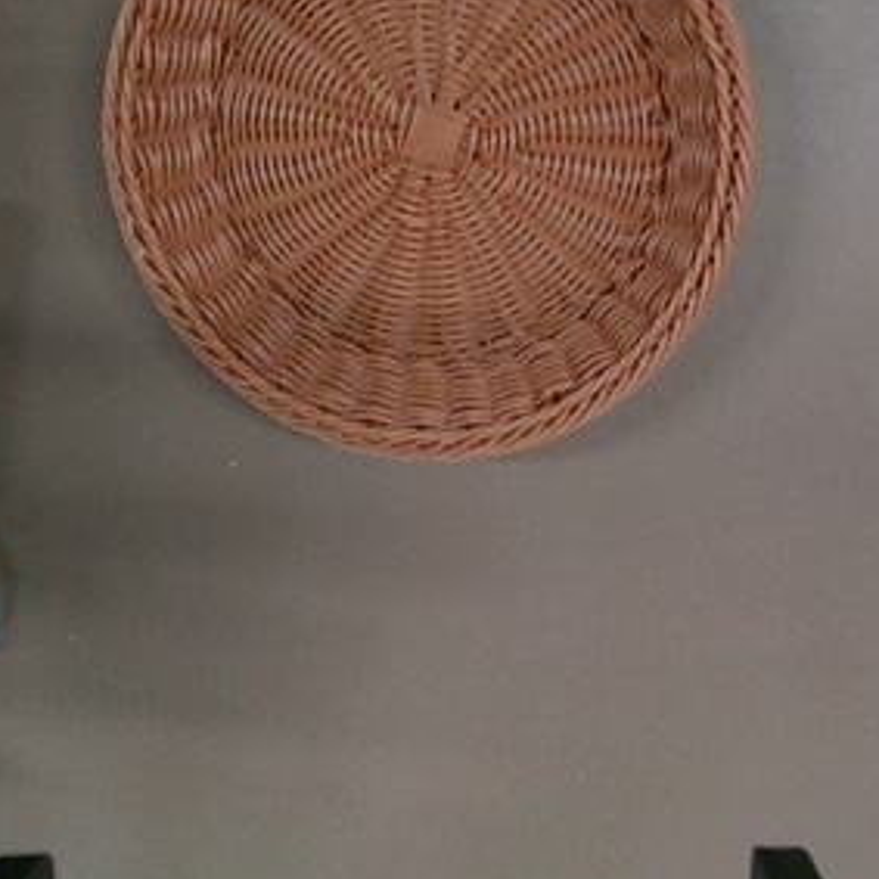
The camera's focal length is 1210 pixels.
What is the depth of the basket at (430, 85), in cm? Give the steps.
Real size ~ 29.0 cm
Opposite edges: (107, 125), (753, 125)
Apparent size = 753 - 107 = 646 px
Depth = focal length * real size / apparent size = 1210 * 29.0 / 646 = 54.3 cm
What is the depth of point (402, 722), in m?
0.66
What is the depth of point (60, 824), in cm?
68.0
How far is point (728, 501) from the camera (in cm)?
63.0
